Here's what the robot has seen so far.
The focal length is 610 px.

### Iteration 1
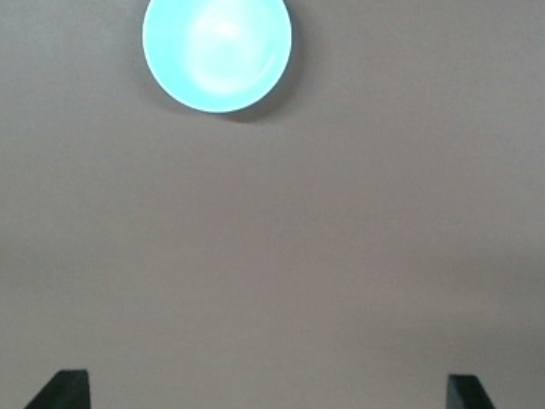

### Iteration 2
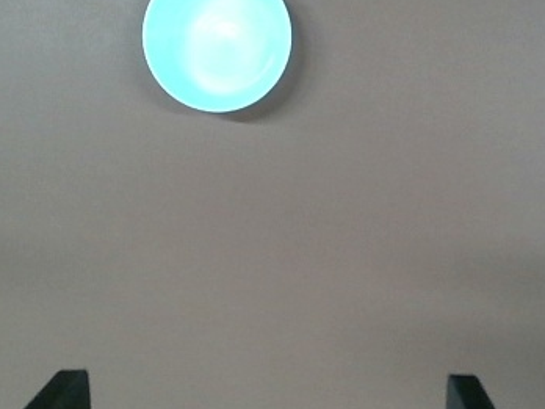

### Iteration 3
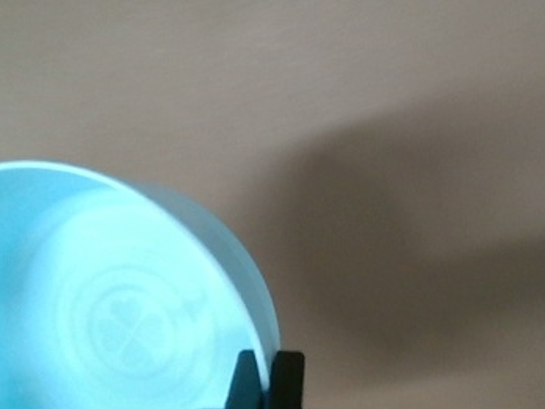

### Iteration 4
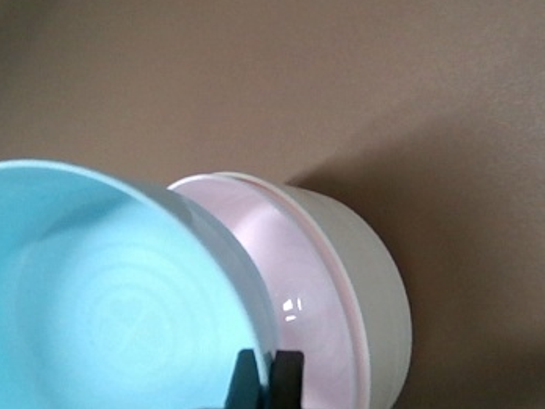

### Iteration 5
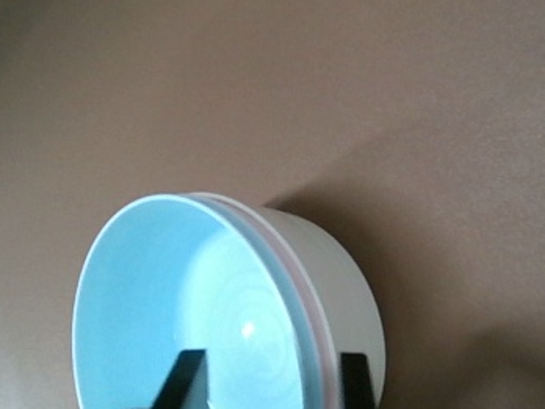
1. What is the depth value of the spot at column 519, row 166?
Seen from the camera, the spot at column 519, row 166 lies at a depth of 192 millimeters.
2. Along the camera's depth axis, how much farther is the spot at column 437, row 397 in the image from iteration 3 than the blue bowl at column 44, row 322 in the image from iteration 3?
Along the optical axis, the spot at column 437, row 397 in the image from iteration 3 is offset behind the blue bowl at column 44, row 322 in the image from iteration 3 by 80 millimeters.
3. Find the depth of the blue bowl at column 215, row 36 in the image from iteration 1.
The distance between the lens and the blue bowl at column 215, row 36 in the image from iteration 1 is 508 millimeters.
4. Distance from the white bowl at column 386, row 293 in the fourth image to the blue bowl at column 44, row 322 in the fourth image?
Measured in 3D, the distance from the blue bowl at column 44, row 322 in the fourth image to the white bowl at column 386, row 293 in the fourth image is 113 millimeters.
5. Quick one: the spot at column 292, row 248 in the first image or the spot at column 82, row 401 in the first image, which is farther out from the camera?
Comparing the spot at column 82, row 401 in the first image with the spot at column 292, row 248 in the first image, the object at greater depth is the spot at column 292, row 248 in the first image.
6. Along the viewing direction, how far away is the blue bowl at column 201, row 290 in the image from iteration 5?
Measured from the camera, the blue bowl at column 201, row 290 in the image from iteration 5 is 253 millimeters away.
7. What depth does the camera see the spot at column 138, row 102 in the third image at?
The spot at column 138, row 102 in the third image lies at roughly 303 millimeters from the camera.
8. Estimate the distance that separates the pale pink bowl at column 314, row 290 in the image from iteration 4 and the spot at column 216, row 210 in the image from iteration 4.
Measured point to point, the pale pink bowl at column 314, row 290 in the image from iteration 4 and the spot at column 216, row 210 in the image from iteration 4 are 47 millimeters apart.
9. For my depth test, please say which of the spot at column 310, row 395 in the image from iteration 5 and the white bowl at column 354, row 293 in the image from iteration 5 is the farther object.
Of the spot at column 310, row 395 in the image from iteration 5 and the white bowl at column 354, row 293 in the image from iteration 5, the more remote from the camera is the white bowl at column 354, row 293 in the image from iteration 5.
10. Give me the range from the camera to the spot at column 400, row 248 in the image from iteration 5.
Measured from the camera, the spot at column 400, row 248 in the image from iteration 5 is 224 millimeters away.
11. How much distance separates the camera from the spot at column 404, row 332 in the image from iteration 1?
The spot at column 404, row 332 in the image from iteration 1 has a depth from the camera of 550 millimeters.
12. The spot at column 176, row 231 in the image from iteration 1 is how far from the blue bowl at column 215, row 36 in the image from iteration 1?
As the crow flies, the blue bowl at column 215, row 36 in the image from iteration 1 to the spot at column 176, row 231 in the image from iteration 1 is 176 millimeters.
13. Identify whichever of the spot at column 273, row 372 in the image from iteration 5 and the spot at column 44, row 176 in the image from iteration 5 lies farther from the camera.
Between the spot at column 273, row 372 in the image from iteration 5 and the spot at column 44, row 176 in the image from iteration 5, the object deeper in the scene is the spot at column 44, row 176 in the image from iteration 5.
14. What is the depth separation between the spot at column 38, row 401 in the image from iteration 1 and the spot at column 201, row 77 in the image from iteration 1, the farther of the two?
From the viewpoint, the spot at column 201, row 77 in the image from iteration 1 is farther than the spot at column 38, row 401 in the image from iteration 1 by approximately 376 millimeters.
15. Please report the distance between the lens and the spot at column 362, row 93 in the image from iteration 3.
Looking through the camera, the spot at column 362, row 93 in the image from iteration 3 is about 265 millimeters away.
